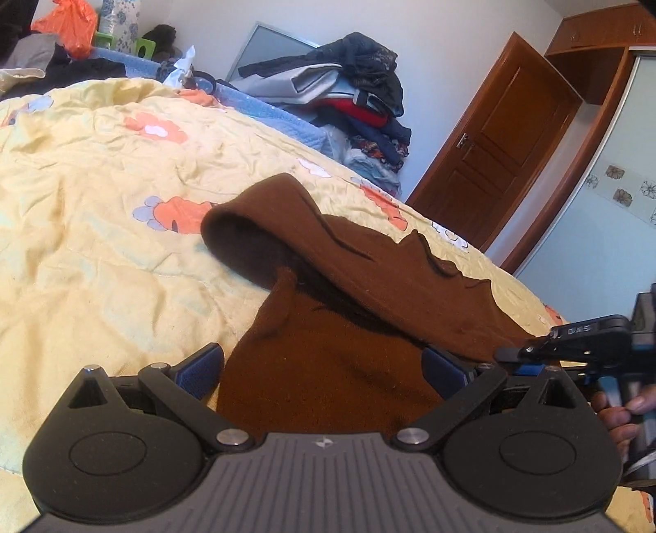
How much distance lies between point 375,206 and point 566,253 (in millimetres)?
1164

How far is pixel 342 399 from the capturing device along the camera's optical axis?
0.492ft

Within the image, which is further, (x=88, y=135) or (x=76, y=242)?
(x=88, y=135)

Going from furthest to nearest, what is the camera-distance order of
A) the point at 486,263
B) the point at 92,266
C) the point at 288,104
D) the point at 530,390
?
the point at 288,104 > the point at 486,263 > the point at 92,266 > the point at 530,390

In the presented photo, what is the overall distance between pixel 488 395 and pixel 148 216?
21.6 cm

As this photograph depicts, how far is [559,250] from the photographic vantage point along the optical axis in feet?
3.625

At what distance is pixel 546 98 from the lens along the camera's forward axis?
1.706 metres

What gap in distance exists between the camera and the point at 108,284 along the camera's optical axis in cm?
13.1

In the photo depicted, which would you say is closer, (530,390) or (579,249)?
(530,390)

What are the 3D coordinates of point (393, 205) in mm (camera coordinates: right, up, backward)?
(131, 128, -557)

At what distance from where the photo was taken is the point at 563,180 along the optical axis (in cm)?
112.0

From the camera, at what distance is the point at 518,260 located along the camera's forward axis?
1.324 metres

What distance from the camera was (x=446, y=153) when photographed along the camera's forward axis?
2.087 meters

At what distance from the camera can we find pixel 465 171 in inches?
84.30

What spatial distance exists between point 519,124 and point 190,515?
273.3 centimetres

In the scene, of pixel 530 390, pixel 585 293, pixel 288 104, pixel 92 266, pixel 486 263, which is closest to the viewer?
pixel 530 390

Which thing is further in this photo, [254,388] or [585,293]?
[585,293]

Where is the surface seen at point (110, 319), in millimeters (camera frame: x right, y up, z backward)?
(-100, -22, -119)

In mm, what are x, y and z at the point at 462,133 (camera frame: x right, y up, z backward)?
(1059, 1068, -1986)

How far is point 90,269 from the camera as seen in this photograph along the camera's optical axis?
0.130 m

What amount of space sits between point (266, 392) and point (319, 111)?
5.859 ft

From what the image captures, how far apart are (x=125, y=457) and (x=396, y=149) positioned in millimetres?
2129

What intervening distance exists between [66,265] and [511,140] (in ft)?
8.821
